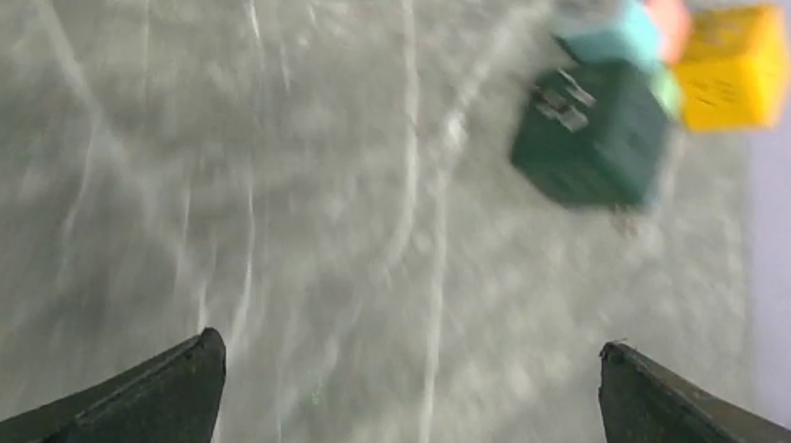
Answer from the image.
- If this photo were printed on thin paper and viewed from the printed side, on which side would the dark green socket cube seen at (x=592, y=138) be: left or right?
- right
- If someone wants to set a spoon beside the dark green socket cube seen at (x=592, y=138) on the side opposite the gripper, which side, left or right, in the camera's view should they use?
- right
